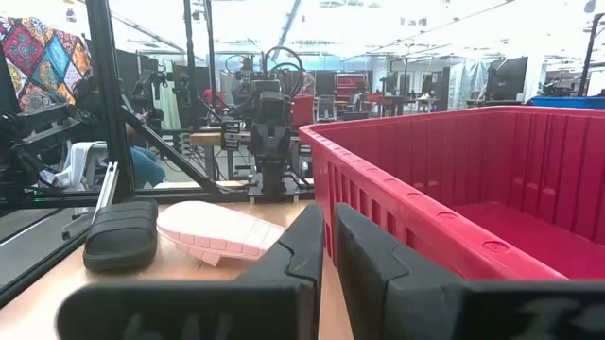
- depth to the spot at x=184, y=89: 105.2 inches
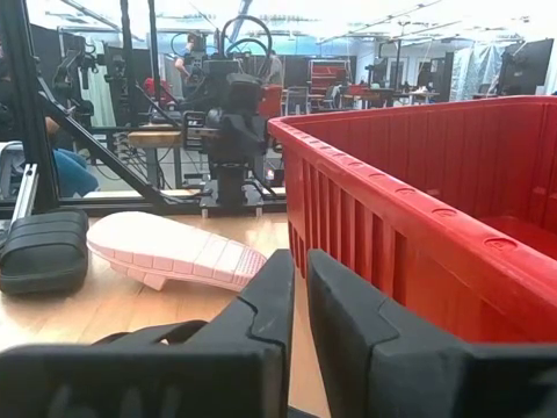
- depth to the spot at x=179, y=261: 18.1 inches
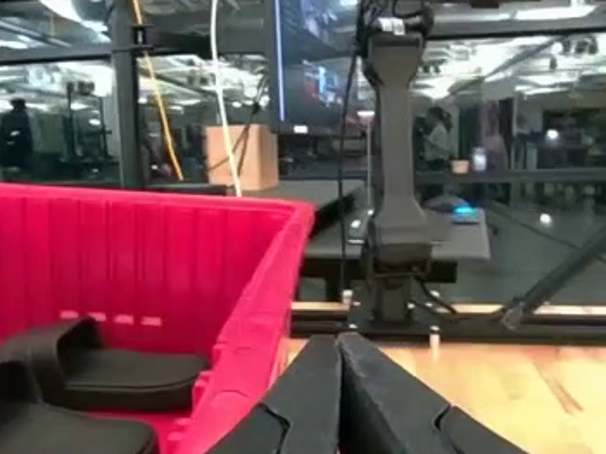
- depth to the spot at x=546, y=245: 147.6 inches
